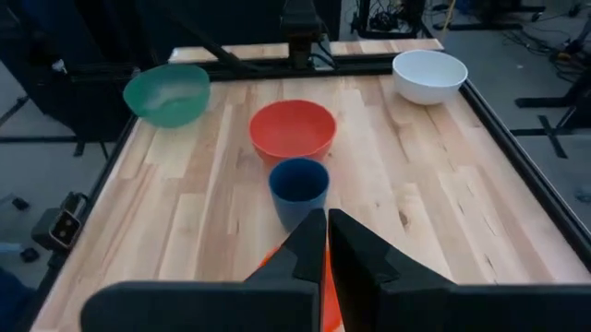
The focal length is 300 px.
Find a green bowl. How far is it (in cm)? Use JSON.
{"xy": [167, 91], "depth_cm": 67.4}
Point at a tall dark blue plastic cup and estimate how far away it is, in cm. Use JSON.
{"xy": [298, 178], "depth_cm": 42.7}
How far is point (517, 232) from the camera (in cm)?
44.1
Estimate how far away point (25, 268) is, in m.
1.41
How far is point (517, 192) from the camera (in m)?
0.49
